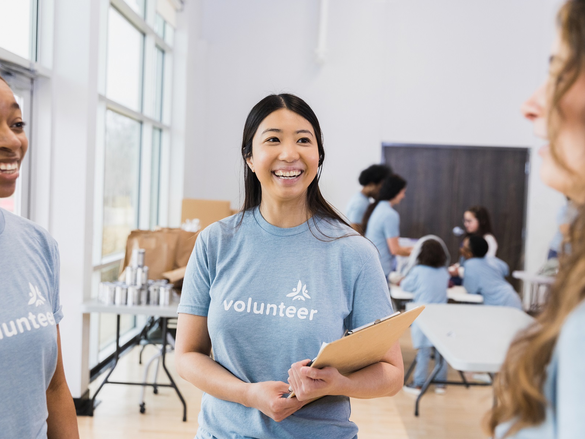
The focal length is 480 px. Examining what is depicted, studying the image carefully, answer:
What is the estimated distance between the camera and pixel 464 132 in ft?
21.2

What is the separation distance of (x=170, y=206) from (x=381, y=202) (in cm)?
269

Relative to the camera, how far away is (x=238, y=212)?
4.55ft

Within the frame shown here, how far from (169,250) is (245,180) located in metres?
2.14

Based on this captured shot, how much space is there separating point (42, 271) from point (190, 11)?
530 cm

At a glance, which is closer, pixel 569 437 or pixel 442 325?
pixel 569 437

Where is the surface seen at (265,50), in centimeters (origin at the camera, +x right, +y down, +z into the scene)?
(-35, -225, 637)

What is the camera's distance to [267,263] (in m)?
1.22

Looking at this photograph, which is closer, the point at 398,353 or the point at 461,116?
the point at 398,353

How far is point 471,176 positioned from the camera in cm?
653

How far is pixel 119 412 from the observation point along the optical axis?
319 cm

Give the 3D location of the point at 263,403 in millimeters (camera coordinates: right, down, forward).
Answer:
(-65, 415, 1082)

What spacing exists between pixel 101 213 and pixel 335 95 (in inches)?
142

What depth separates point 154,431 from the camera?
298 cm

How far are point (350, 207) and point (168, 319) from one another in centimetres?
195

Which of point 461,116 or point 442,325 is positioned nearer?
point 442,325

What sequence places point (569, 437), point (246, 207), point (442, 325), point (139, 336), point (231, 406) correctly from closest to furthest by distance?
point (569, 437) → point (231, 406) → point (246, 207) → point (442, 325) → point (139, 336)

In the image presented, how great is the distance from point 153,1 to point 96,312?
10.2 ft

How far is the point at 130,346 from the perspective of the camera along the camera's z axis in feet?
14.8

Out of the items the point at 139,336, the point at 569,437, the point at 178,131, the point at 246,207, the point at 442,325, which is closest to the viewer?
the point at 569,437

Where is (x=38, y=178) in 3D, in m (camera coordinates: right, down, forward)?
(-1.60, -0.26, 3.00)

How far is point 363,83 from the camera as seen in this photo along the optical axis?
641cm

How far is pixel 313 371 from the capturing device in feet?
3.45
